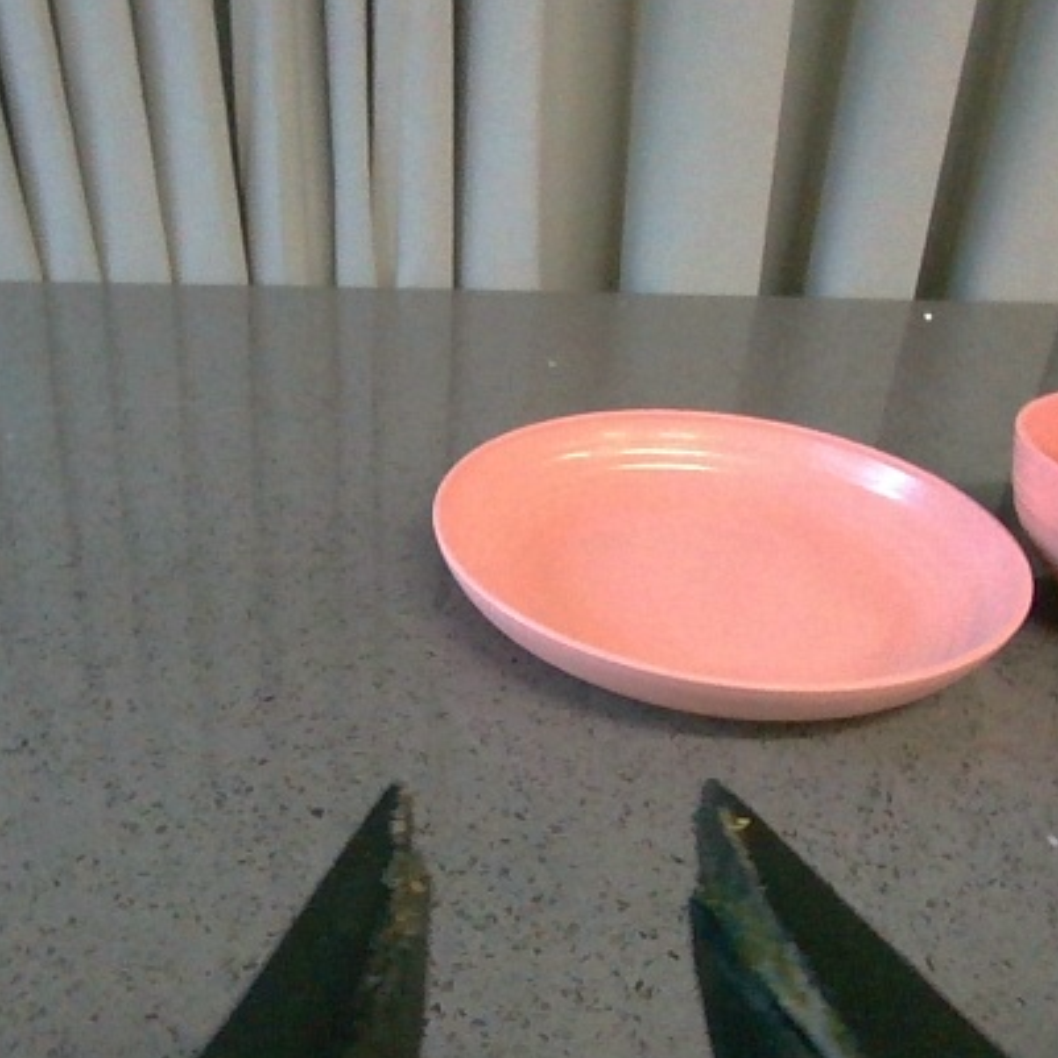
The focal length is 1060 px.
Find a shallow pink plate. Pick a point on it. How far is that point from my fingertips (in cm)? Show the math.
Where the fingertips would meet: pixel (532, 796), depth ≈ 10.2 cm
Shallow pink plate: pixel (724, 565), depth ≈ 37.4 cm
Ahead = object depth - fingertip depth = 37.4 - 10.2 = 27.2 cm
Right of the fingertips ≈ 9.2 cm
Down from the fingertips ≈ -2.4 cm
Distance = sqrt(ahead^2 + right^2 + down^2) = sqrt(27.2^2 + 9.2^2 + (-2.4)^2) = 28.8 cm
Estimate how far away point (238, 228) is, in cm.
70.7
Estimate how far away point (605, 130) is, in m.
0.699
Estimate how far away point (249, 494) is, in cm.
43.5
